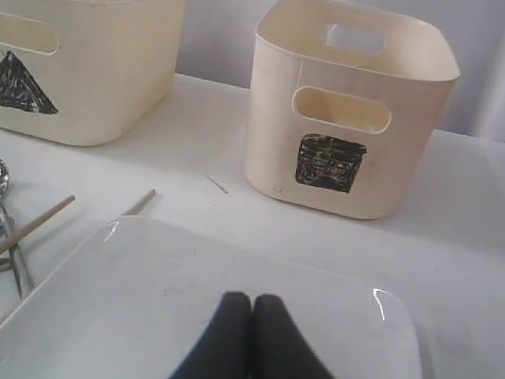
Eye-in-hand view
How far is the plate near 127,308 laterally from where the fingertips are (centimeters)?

Left 7.9 cm

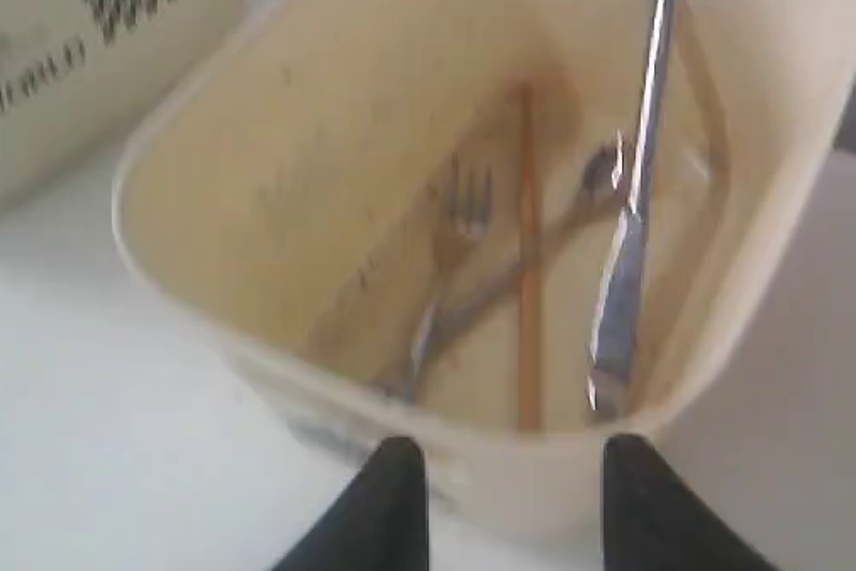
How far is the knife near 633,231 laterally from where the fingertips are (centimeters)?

Right 6.7 cm

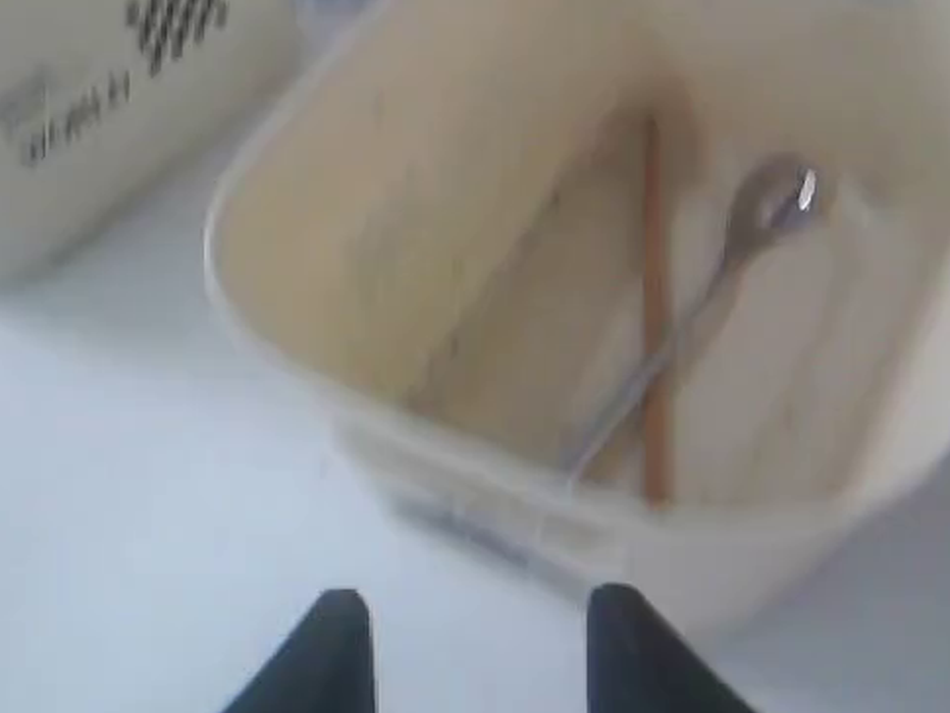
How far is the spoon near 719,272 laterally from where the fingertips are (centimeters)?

Right 10.6 cm

